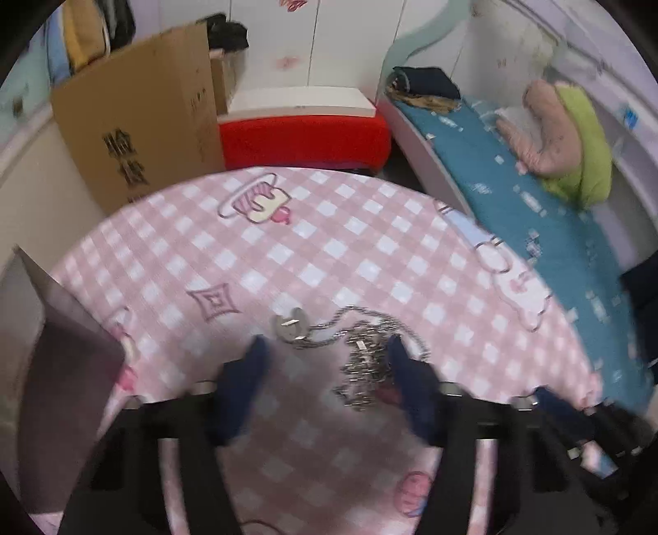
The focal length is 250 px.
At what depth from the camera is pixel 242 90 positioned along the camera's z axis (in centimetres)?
96.1

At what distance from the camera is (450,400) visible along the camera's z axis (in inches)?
2.84

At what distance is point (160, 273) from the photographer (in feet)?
0.442

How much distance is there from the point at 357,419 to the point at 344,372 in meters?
0.025

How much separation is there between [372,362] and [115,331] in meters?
0.155

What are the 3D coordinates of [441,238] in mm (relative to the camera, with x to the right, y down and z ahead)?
(80, -27, 171)

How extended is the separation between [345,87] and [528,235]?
3.612 ft

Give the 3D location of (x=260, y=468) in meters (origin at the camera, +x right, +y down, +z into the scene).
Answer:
(-0.033, 0.091, 0.092)

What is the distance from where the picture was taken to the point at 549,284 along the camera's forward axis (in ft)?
1.739

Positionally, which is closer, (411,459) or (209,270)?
(411,459)

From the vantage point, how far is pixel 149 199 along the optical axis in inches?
6.45

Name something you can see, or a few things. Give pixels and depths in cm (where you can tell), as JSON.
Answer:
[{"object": "silver chain necklace", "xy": [362, 354]}, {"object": "pink checked round table", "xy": [329, 247], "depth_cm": 15.6}, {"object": "grey metal jewelry box", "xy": [54, 350]}]

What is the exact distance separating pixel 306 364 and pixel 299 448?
0.044m

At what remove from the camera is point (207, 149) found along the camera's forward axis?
0.683 meters

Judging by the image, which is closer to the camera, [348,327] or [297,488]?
[297,488]

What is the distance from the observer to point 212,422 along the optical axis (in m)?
0.064

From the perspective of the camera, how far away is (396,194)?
187 millimetres

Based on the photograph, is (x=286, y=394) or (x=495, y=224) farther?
(x=495, y=224)
